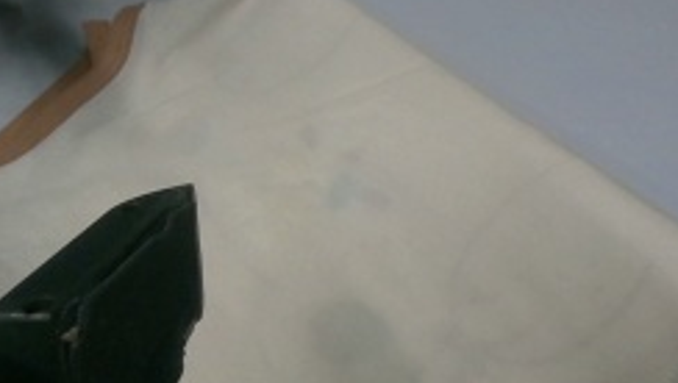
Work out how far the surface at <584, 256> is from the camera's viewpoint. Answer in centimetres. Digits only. 18.0
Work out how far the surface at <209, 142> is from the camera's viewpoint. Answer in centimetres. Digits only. 23.9
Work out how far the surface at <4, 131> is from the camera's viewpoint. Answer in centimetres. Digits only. 26.4
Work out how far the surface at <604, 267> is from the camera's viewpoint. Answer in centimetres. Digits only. 17.6
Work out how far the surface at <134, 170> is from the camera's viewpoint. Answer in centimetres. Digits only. 23.5
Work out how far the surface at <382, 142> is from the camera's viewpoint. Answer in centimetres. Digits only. 22.4
